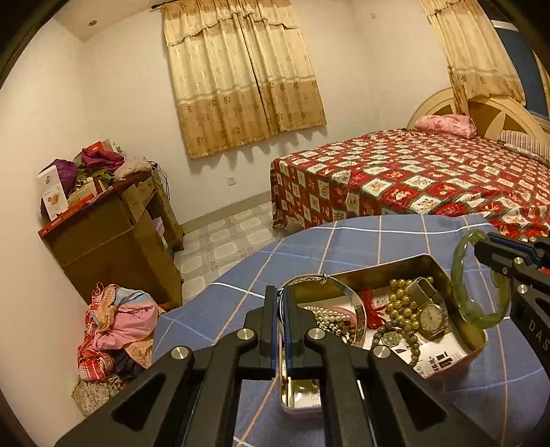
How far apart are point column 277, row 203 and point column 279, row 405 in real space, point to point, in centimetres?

138 centimetres.

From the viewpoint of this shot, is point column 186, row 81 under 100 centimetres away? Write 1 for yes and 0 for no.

0

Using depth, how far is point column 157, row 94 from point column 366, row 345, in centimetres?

228 centimetres.

